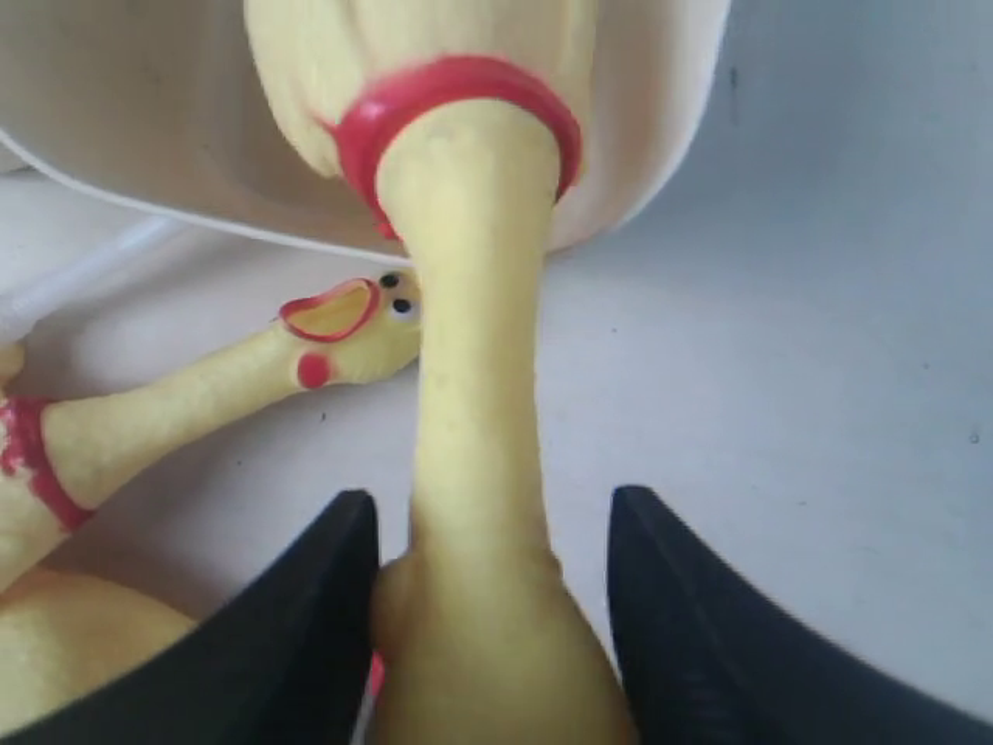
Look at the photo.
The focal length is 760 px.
Which gripper-frame move puts the fingers right at the long yellow rubber chicken at (446, 107) (centimeters)? Number only. Use signs: + is left and up and forward.
0.7, 6.3, 3.8
Shift needed to aim at the headless yellow chicken at (73, 629), excluding any forward motion (centimeters)? Number only. Positive means left and up.
14.3, -11.4
With 5 cm more along my pointing direction, would I still be short of the headless yellow chicken at (73, 629)? (Y/N)
Y
